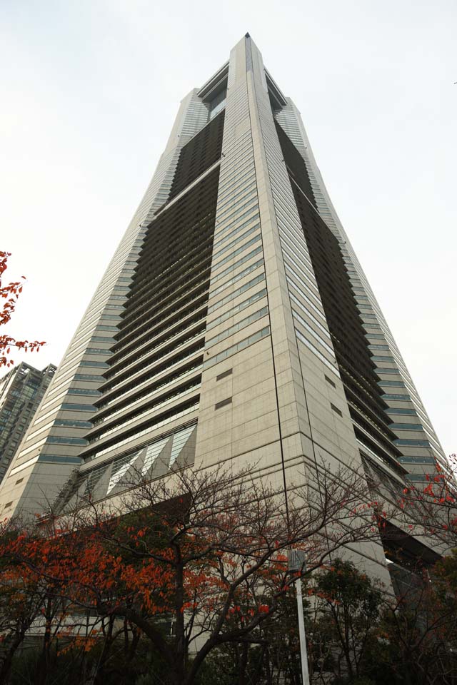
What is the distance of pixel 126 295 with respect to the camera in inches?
2653

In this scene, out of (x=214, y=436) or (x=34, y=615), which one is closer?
(x=34, y=615)

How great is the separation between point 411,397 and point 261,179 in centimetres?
3861

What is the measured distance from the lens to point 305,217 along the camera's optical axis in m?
68.1

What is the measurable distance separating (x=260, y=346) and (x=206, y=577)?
18948 millimetres

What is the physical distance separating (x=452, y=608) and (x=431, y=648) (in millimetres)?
1777

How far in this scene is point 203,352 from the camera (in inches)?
1617

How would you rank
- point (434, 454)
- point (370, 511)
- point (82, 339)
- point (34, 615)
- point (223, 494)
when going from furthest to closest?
point (82, 339), point (434, 454), point (370, 511), point (223, 494), point (34, 615)

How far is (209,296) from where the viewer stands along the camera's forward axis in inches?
1843

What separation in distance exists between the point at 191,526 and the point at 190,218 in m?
63.3

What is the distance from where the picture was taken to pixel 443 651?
15.4 m

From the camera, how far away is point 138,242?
3091 inches

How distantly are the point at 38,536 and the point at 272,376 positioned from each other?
1862 centimetres

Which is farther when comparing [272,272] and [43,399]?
[43,399]

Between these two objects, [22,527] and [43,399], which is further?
[43,399]

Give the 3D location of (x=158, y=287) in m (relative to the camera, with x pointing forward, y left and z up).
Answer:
(61.09, 10.66, 8.47)

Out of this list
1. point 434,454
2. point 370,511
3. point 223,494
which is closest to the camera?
point 223,494

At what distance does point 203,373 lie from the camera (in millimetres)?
38938

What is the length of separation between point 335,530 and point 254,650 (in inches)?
441

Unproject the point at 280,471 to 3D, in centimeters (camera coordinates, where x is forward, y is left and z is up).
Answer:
(2616, -339, -845)

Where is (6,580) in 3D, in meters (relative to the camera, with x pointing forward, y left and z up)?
(18.61, 10.37, -11.10)

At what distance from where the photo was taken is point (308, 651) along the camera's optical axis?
48.9 feet

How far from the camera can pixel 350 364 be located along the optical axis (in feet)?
169
